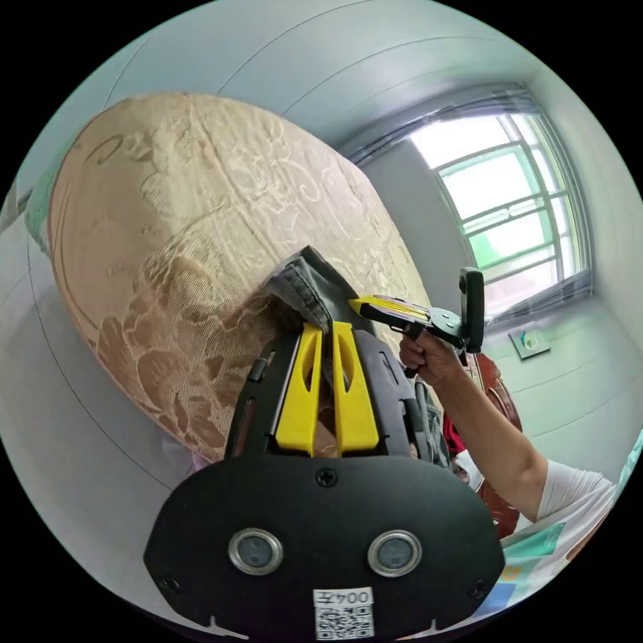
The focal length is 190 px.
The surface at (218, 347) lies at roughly 17.2 centimeters from the camera.
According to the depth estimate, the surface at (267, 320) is 21.7 centimeters from the camera.
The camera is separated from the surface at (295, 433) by 6.3 centimeters.
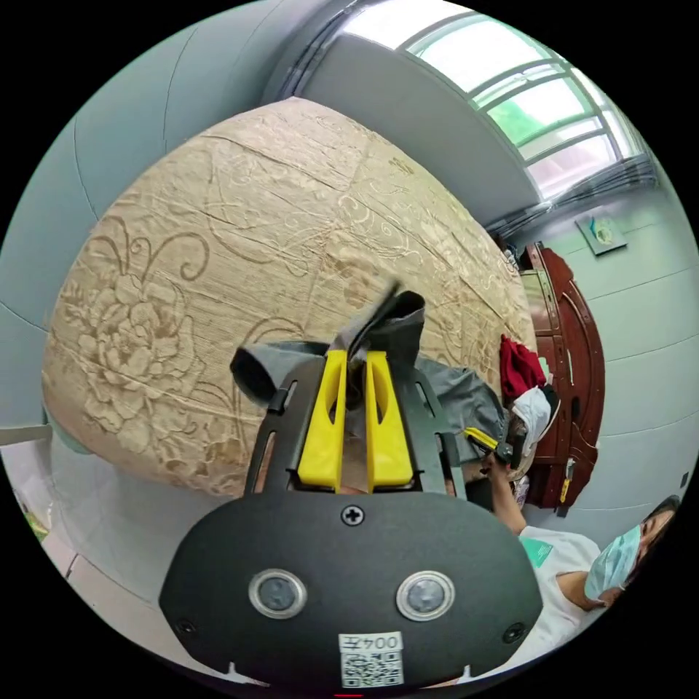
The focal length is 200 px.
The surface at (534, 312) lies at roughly 141.7 centimeters from the camera.
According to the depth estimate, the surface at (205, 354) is 31.2 centimeters from the camera.
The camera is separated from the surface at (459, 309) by 77.2 centimeters.
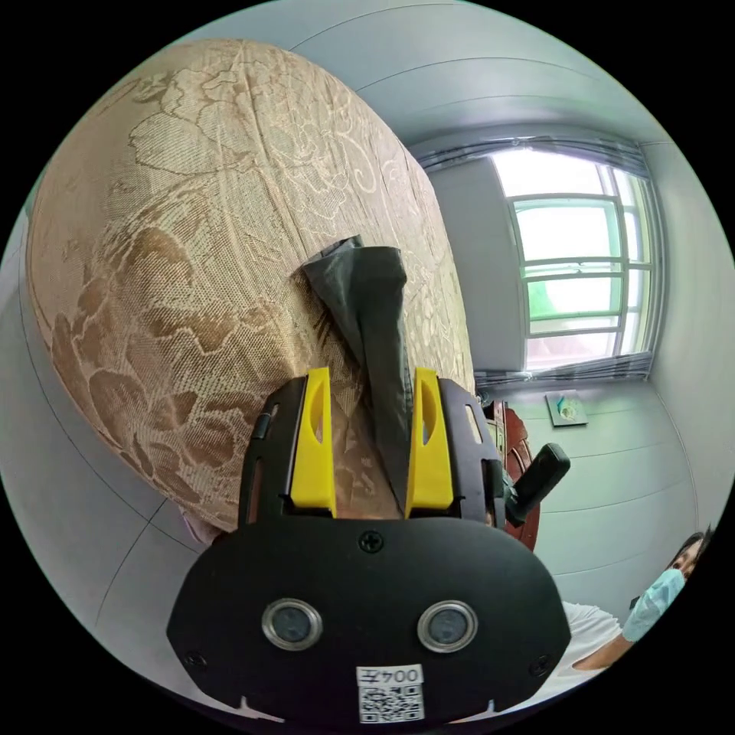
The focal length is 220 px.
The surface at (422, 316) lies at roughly 53.1 centimeters from the camera.
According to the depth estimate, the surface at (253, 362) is 13.9 centimeters from the camera.
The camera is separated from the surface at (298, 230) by 18.2 centimeters.
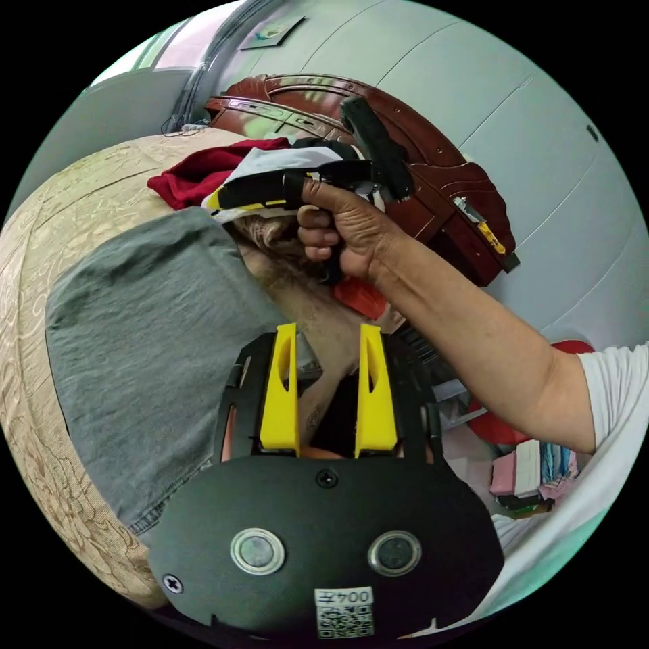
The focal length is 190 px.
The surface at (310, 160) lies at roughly 29.1 centimeters from the camera.
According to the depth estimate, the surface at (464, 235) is 66.5 centimeters from the camera.
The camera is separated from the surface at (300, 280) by 38.9 centimeters.
